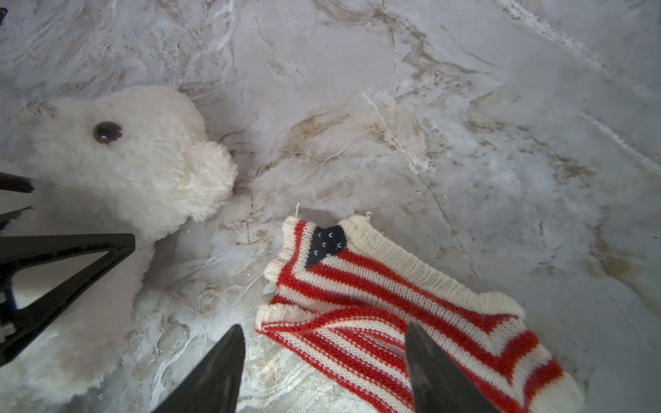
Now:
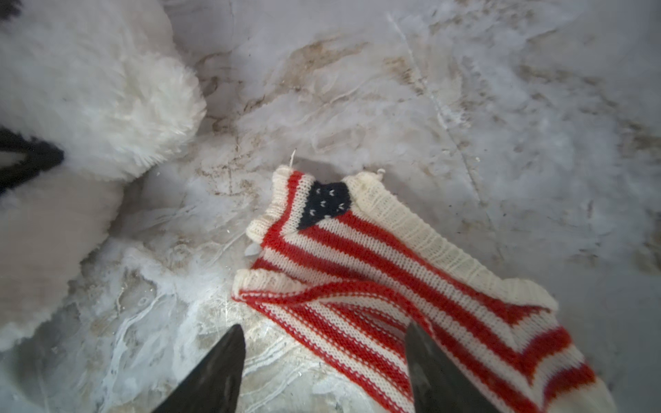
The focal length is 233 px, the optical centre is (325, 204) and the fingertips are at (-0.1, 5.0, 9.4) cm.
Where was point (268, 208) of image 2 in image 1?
[280, 252]
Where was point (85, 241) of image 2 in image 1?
[132, 293]
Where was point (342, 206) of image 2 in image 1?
[340, 245]
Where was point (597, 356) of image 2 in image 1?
[570, 355]
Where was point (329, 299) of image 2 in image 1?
[336, 324]
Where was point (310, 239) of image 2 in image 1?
[316, 275]
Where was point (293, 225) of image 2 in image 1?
[301, 264]
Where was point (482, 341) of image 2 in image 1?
[466, 349]
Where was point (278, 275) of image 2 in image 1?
[292, 307]
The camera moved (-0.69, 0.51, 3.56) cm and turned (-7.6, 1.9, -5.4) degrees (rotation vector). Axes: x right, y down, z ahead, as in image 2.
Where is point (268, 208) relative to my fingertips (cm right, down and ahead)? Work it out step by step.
Match in image 1: (280, 252)
Lens distortion: small
Without the rotation = (280, 252) rotated by (7.6, -1.9, 5.4) degrees = (270, 216)
Disparity in y = 216 − 208 = 8 px, too small to triangulate
Estimated depth ≈ 15.1 cm
Right of the camera = (x − centre x) × depth ÷ focal length = (268 − 325) × 15.1 ÷ 233 = -3.7 cm
Down from the camera = (y − centre y) × depth ÷ focal length = (208 − 204) × 15.1 ÷ 233 = 0.3 cm
From the fingertips = (right, down, depth) − fingertips = (-3.7, 0.3, 15.1) − (-0.1, 5.0, 9.4) = (-3.6, -4.7, 5.7) cm
Between the fingers? no
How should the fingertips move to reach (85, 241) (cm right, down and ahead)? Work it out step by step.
Match in image 1: (132, 293)
Lens distortion: small
Without the rotation = (132, 293) rotated by (7.6, -1.9, 5.4) degrees = (120, 243)
Disparity in x = 120 − 85 = 35 px
Pixels from centre = 120 − 325 = -205 px
Depth = (focal length × move right − pixels from centre × move ahead) ÷ disparity = (233 × (-0.69) − (-205) × 3.56) ÷ 35 = (-160.77 − (-729.8)) ÷ 35 = 569.03 ÷ 35 = 16.3 cm
Right of the camera ≈ -16.8 cm
Down from the camera ≈ 2.4 cm
From the fingertips = (right, down, depth) − fingertips = (-16.8, 2.4, 16.3) − (-0.1, 5.0, 9.4) = (-16.7, -2.6, 6.9) cm
Between the fingers? no
